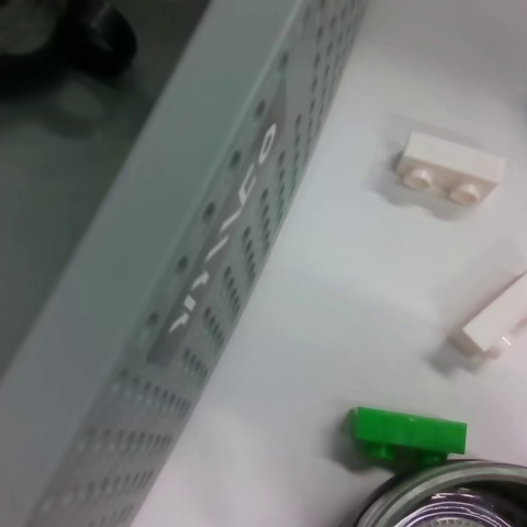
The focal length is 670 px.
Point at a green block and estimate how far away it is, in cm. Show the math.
Position in the image: (408, 432)
Opposite edges: (353, 429), (464, 447)
Apparent span = √((464 - 353)² + (447 - 429)²) = 112 px
True span ≈ 3.2 cm
Depth = focal length · true span / apparent span = 670 · 3.2 / 112 = 19.1 cm
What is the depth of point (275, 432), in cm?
22.0
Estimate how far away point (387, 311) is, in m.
0.226
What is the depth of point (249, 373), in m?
0.226
